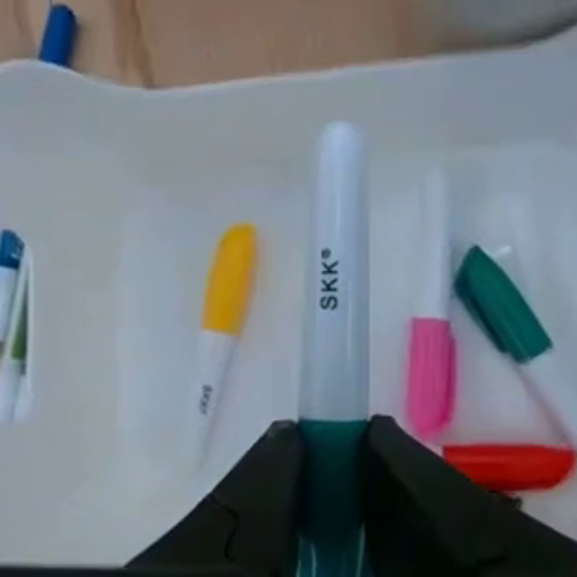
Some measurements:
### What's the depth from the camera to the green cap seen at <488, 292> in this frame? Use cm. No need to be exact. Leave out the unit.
19

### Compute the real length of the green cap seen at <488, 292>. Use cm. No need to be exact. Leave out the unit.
4

